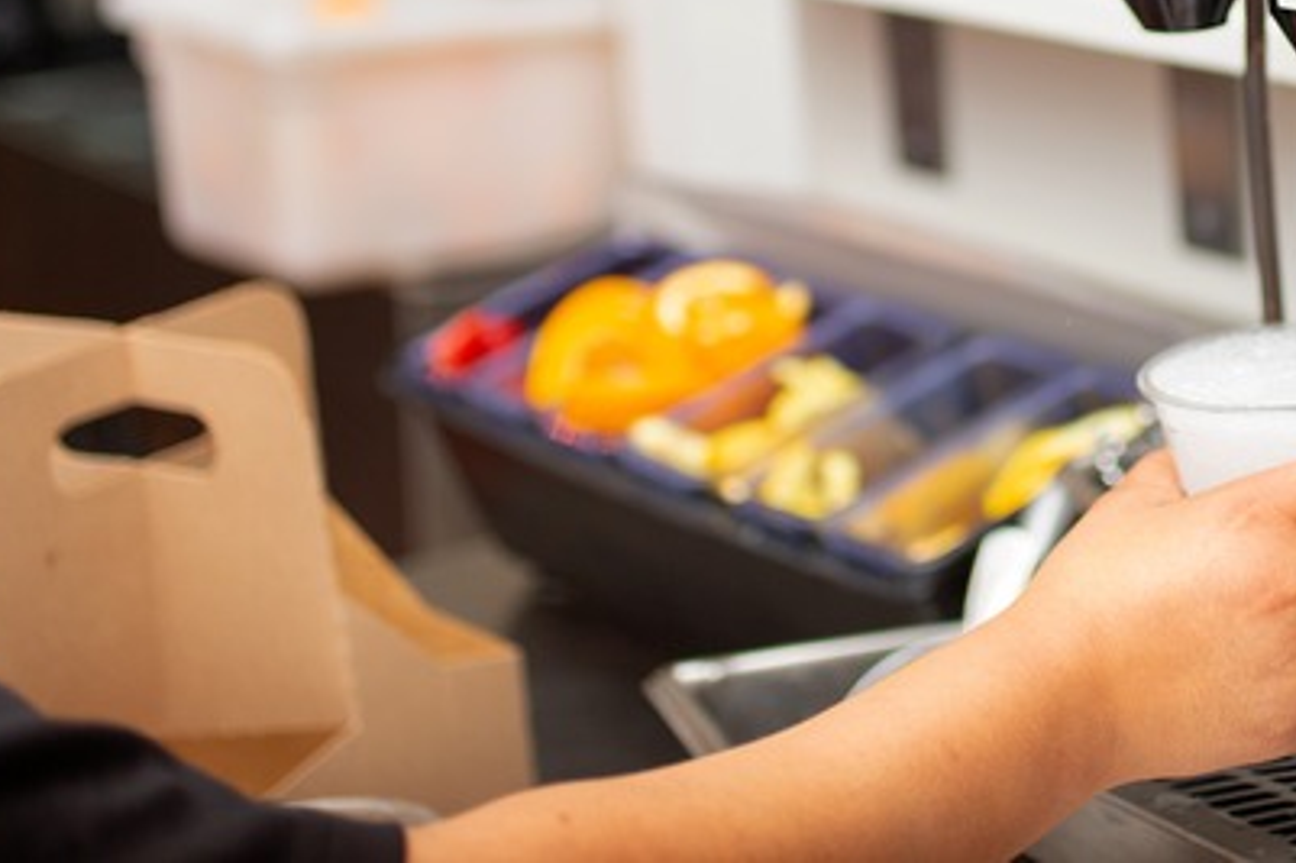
[request] Let me check the distance from the white container lid located at (360,1) to the white plastic container located at (376,108). Use a full sentence.
[reply] Taking depth into account, the white container lid located at (360,1) and the white plastic container located at (376,108) are 0.07 meters apart.
